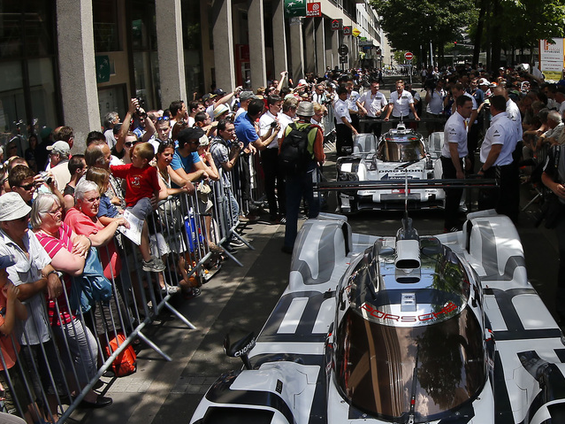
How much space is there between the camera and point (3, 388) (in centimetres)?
495

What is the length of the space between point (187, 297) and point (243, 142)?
12.0 ft

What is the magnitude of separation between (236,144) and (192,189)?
296 centimetres

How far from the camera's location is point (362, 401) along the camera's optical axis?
13.2 ft

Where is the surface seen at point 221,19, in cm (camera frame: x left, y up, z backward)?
(157, 538, -2248)

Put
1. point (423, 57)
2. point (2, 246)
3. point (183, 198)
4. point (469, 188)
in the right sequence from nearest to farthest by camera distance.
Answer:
point (2, 246) < point (183, 198) < point (469, 188) < point (423, 57)

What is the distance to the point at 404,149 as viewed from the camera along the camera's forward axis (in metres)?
12.7

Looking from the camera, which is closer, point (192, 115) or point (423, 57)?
point (192, 115)

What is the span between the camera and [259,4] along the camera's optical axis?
87.9 ft

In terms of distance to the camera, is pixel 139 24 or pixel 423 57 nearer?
pixel 139 24

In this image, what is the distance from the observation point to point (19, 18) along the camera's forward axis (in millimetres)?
16516

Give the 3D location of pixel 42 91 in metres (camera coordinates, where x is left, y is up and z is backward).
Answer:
(4.99, 2.49, -17.52)

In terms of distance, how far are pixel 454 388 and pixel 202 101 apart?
1386 cm

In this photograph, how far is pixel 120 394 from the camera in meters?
6.27

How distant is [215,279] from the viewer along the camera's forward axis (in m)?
9.20

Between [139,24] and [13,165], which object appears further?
[139,24]

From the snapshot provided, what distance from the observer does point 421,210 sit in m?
11.2

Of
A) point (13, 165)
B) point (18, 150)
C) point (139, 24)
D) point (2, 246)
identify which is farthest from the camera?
point (139, 24)

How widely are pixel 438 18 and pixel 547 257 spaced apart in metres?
39.9

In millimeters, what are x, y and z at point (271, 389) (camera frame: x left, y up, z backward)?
(61, -1004, -4159)

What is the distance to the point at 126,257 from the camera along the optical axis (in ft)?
22.9

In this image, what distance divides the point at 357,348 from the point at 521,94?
1537 cm

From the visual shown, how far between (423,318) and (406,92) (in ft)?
54.0
